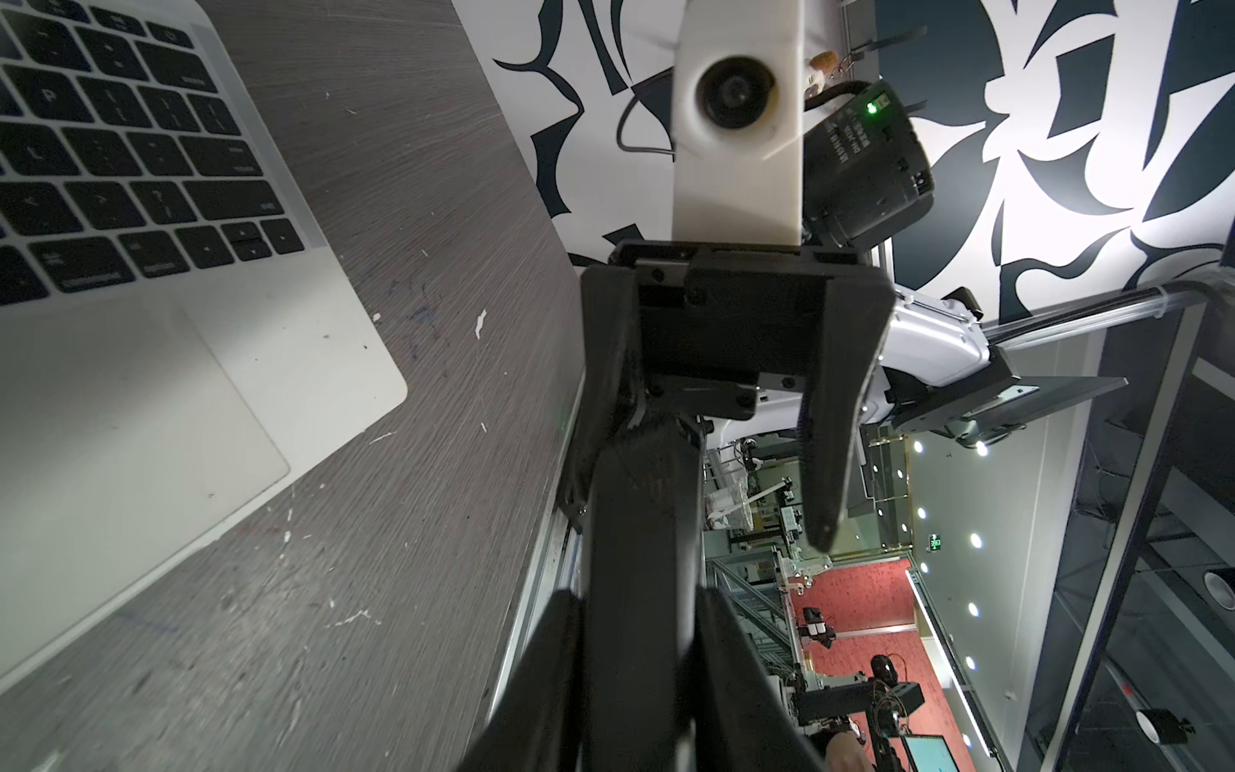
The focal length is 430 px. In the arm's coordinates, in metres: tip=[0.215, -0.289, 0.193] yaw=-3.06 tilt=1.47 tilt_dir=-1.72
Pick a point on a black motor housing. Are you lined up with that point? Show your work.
Black motor housing: pixel (862, 152)
Going straight down, the gripper lands at: (131, 712)
Error right in the image ≈ 0.000 m
Error up in the image ≈ 0.161 m
Image right, in the arm's axes = (cos(yaw), sin(yaw)) = (cos(-3.06), sin(-3.06)) = (-0.997, -0.082)
Image up, in the arm's axes = (-sin(yaw), cos(yaw)) = (0.082, -0.997)
Move = error right × image right + error up × image up = 0.000 × (-0.997, -0.082) + 0.161 × (0.082, -0.997) = (0.013, -0.161) m
Target = tip + move = (0.215, -0.289) + (0.013, -0.161) = (0.228, -0.450) m
Distance to move = √(0.013² + (-0.161)²) = 0.162 m
Lined up (within 0.02 m)? 0.162 ≥ 0.02, so no
